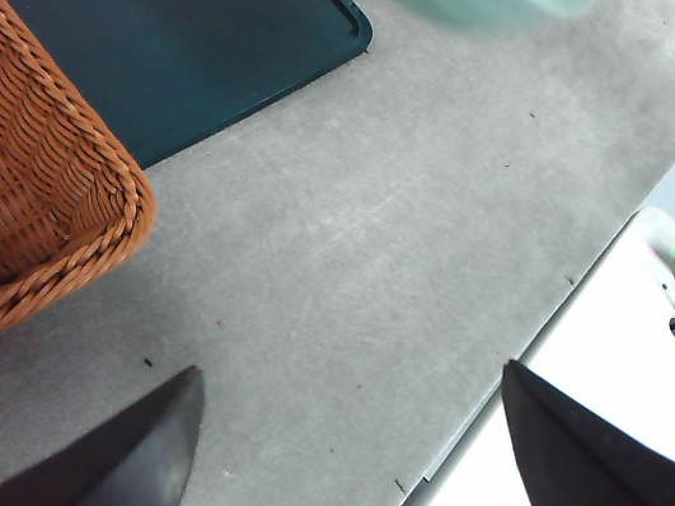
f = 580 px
range to point [394, 294] (centimetres):
38.7
range to point [78, 120] (centimetres):
28.6
range to point [112, 113] (centimetres):
35.9
range to point [528, 248] (centimetres):
45.0
range to point [615, 42] (centimetres):
62.3
range to point [381, 361] (centimetres):
36.5
